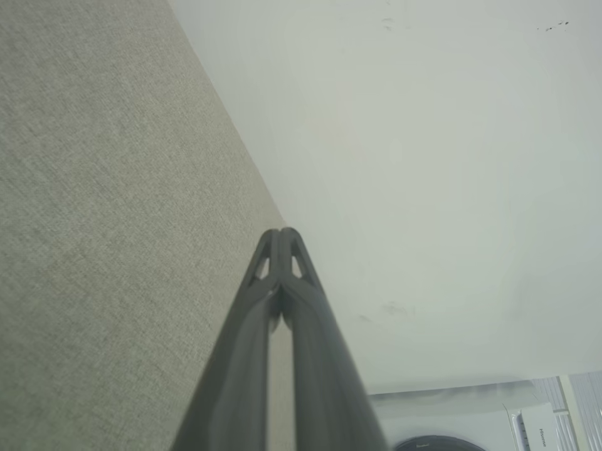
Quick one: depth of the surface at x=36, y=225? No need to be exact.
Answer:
6 inches
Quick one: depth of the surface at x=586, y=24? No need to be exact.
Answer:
19 inches
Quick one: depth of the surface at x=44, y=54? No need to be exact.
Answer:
6 inches
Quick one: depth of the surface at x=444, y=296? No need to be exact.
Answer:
35 inches
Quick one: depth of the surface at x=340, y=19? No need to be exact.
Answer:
20 inches
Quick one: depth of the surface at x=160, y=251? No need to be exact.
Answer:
8 inches
